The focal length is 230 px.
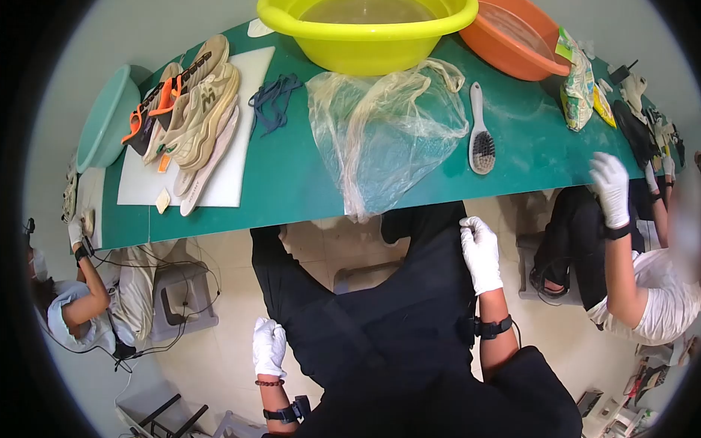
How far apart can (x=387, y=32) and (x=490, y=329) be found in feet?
1.665

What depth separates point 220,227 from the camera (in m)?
0.373

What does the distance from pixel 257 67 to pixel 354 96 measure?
237 mm

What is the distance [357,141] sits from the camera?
1.199 ft

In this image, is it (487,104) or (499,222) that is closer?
(487,104)

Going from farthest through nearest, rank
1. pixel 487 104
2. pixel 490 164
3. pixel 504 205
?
1. pixel 504 205
2. pixel 487 104
3. pixel 490 164

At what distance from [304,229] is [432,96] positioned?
2.820 feet

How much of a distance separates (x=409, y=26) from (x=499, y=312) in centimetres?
48.4

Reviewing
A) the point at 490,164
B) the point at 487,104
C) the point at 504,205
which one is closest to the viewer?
the point at 490,164

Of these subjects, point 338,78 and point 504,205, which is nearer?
point 338,78

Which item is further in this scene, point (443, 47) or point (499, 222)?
point (499, 222)

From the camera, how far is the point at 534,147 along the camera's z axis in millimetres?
339

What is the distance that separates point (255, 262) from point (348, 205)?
1.352ft

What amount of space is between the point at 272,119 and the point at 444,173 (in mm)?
320

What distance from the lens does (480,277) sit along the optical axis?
0.359 m

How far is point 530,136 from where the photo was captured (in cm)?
34.2

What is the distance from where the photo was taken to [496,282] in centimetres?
35.5

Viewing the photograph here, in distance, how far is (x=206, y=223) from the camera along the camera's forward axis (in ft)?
1.228

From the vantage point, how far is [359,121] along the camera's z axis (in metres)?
0.367

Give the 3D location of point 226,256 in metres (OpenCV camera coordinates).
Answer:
(-0.707, 0.212, 1.149)

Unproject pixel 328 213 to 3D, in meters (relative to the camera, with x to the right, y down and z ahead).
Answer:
(-0.034, -0.009, 0.361)

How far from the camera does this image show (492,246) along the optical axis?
0.369 metres

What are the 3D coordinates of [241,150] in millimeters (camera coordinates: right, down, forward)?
(-201, -123, 372)
